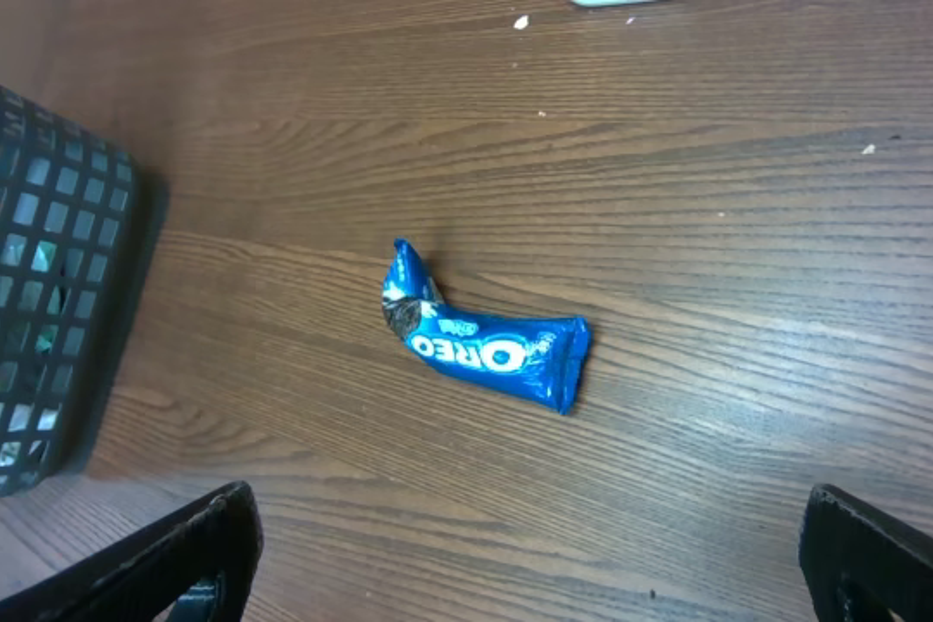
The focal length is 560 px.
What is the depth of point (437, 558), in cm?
38.6
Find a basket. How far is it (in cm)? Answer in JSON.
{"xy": [66, 241], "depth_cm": 50.4}
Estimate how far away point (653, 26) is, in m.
0.394
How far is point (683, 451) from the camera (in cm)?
33.2
